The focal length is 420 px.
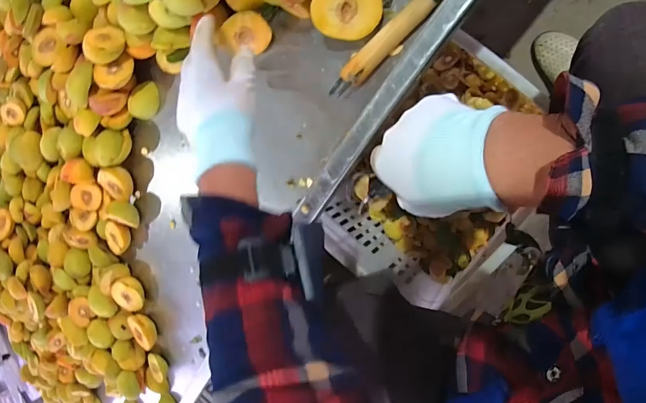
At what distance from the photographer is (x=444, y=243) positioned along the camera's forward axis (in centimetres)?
63.1

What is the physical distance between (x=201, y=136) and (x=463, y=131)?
23.6cm

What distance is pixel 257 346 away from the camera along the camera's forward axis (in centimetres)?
29.9

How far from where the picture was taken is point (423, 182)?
0.903 ft

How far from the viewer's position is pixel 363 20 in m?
0.367

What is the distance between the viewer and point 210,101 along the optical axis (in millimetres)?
361

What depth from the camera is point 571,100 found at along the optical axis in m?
0.186

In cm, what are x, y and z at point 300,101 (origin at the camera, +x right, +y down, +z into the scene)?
(-2.6, -11.1, 45.5)

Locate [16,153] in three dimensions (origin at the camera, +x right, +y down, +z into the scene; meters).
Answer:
(-0.614, -0.110, 0.662)

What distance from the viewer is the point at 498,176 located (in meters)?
0.229

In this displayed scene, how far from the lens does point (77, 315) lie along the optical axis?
713mm

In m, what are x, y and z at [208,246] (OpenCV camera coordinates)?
(-0.098, 0.037, 0.345)

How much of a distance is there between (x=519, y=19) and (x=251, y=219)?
2.010 ft

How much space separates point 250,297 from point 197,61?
22.6 centimetres

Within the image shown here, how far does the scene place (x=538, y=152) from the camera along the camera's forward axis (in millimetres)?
218
